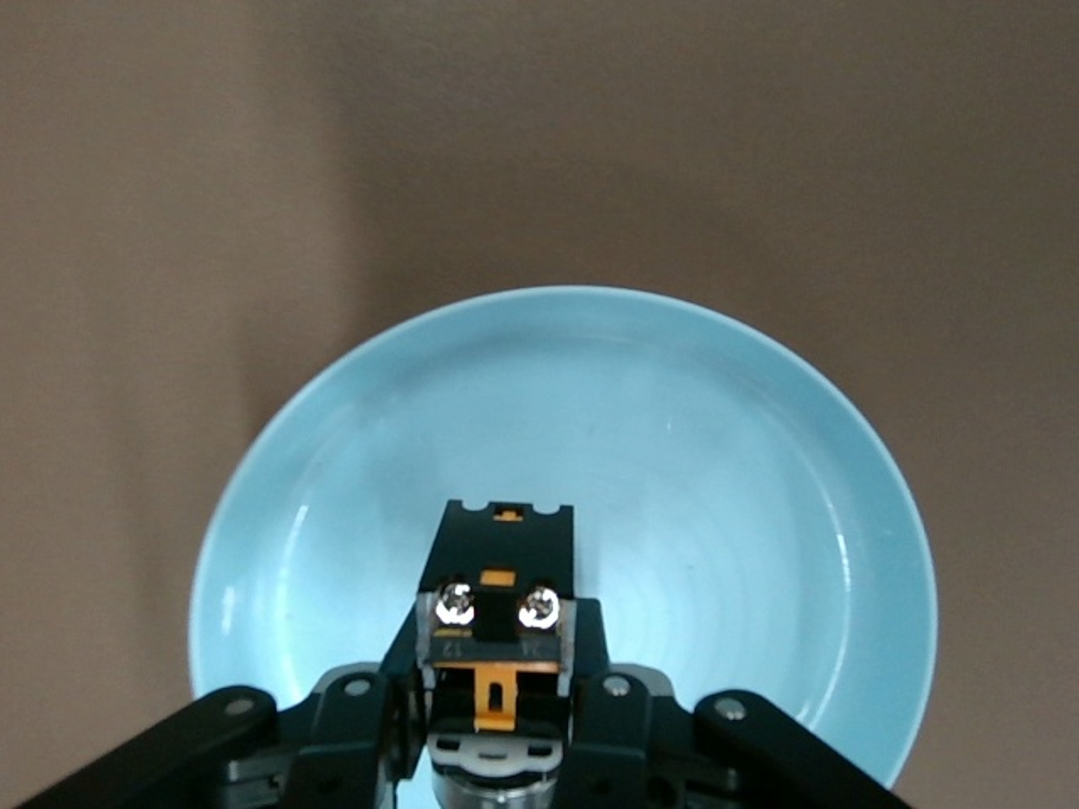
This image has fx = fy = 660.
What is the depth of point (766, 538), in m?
0.17
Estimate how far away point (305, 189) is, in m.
0.16
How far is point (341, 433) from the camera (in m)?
0.16
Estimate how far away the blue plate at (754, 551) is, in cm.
15.8
